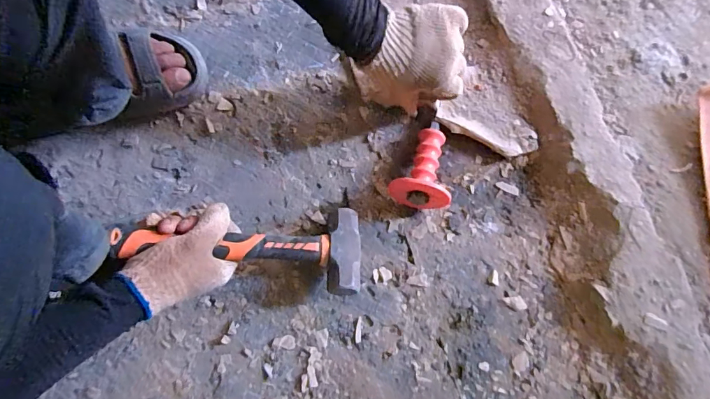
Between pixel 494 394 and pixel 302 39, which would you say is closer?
pixel 494 394

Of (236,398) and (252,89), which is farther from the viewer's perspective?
(252,89)

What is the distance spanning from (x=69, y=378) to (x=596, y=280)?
0.662 metres

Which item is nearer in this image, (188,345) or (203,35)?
(188,345)

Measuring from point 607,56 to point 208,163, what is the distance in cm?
58.4

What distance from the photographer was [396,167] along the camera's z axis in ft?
1.940

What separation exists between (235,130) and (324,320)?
0.280 metres

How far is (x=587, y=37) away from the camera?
62.7 centimetres

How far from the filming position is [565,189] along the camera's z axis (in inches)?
22.47

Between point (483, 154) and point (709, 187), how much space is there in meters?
0.310

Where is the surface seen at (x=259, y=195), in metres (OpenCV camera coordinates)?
(-0.128, -0.006, 0.583)

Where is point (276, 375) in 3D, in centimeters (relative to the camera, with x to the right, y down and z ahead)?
(-9.7, 21.8, 54.5)

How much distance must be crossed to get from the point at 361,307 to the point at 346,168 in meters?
0.183

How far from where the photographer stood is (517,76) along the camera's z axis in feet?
1.947

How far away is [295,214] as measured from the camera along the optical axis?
22.87 inches

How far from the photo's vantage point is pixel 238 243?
0.501 m

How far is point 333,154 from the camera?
0.591m

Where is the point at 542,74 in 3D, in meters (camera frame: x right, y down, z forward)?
(0.252, -0.168, 0.582)

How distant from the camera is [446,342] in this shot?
55.9cm

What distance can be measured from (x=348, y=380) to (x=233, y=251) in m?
0.216

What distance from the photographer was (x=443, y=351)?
1.825 ft
